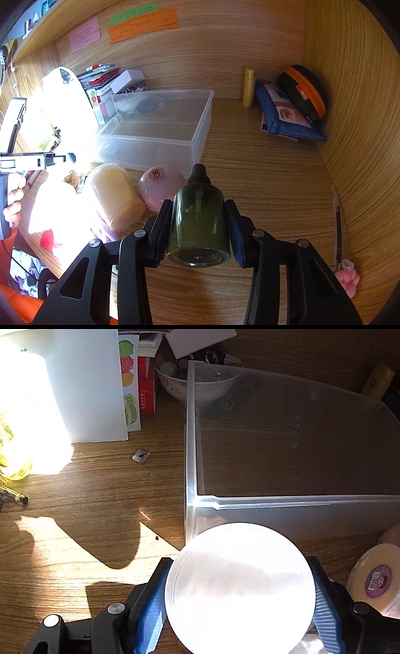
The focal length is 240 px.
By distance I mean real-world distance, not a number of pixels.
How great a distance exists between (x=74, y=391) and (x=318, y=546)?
26.6cm

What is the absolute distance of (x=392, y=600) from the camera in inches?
4.37

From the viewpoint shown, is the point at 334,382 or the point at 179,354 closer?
the point at 179,354

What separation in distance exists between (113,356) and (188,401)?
8.2 cm

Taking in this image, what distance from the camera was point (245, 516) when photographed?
0.461 ft

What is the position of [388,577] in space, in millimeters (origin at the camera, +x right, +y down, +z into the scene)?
(133, 62, 124)

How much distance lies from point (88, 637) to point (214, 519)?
9.6 centimetres

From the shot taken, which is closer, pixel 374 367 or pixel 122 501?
pixel 122 501

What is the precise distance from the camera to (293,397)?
239mm

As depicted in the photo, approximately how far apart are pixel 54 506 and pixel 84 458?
6.1 centimetres

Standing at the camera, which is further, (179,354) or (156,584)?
(179,354)

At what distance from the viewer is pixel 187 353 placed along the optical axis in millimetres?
229

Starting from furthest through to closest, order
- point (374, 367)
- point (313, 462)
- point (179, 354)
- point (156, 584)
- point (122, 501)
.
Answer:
point (374, 367) → point (313, 462) → point (179, 354) → point (122, 501) → point (156, 584)

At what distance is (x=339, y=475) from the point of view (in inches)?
9.63

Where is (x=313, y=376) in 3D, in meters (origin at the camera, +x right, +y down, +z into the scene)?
(0.187, -0.203, 0.342)

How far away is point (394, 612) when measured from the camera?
109mm

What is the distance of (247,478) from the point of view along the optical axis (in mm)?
229

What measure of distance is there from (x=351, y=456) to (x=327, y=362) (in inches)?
7.09

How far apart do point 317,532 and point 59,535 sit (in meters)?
0.220

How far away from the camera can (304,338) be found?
28.4cm

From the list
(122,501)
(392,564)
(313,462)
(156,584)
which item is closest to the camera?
(156,584)

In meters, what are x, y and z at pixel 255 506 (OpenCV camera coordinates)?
(0.031, 0.008, 0.129)

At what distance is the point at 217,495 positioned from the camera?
215 millimetres
